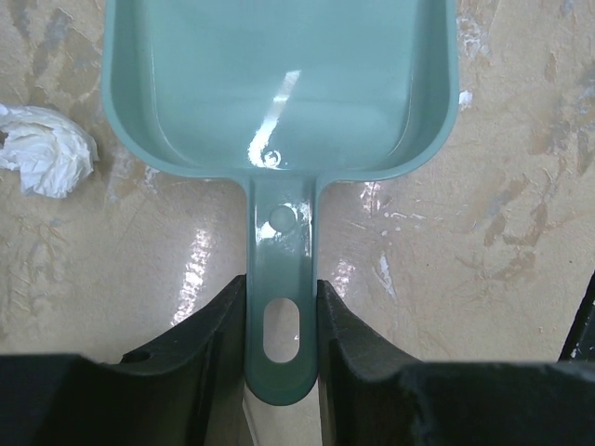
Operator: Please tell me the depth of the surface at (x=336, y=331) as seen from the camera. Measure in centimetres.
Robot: 9.0
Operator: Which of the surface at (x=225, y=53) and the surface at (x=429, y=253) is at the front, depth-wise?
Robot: surface at (x=225, y=53)
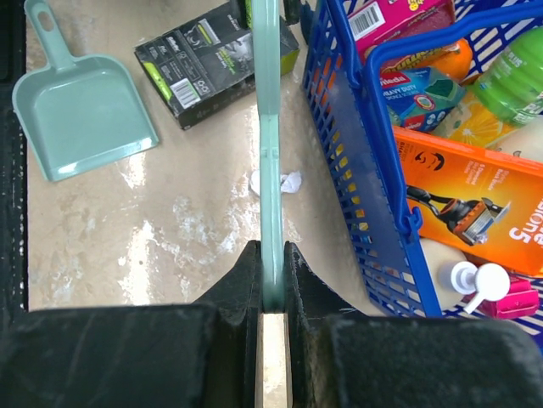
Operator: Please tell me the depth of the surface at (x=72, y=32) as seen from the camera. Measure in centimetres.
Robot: 43.5
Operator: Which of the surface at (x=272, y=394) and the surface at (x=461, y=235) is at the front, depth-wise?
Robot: surface at (x=461, y=235)
